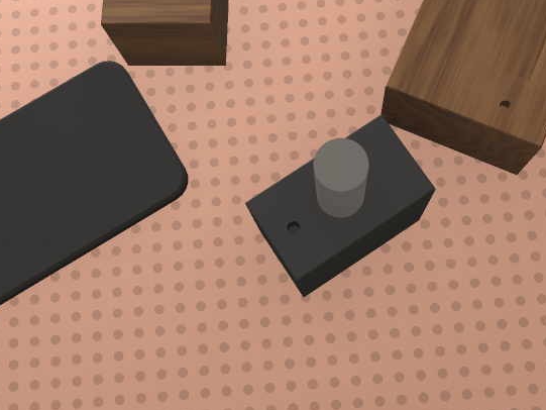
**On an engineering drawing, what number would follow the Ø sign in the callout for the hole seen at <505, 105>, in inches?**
0.2 in

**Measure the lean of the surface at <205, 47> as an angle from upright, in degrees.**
0 deg

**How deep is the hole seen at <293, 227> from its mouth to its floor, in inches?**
0.3 in

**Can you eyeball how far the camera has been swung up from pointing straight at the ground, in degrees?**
13 deg

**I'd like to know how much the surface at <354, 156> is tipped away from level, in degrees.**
0 deg

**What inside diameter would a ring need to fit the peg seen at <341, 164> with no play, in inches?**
0.7 in

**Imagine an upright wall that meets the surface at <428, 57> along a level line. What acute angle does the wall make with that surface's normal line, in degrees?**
0 deg

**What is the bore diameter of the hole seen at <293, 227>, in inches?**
0.2 in

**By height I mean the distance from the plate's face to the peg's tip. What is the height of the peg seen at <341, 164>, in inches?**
1.7 in

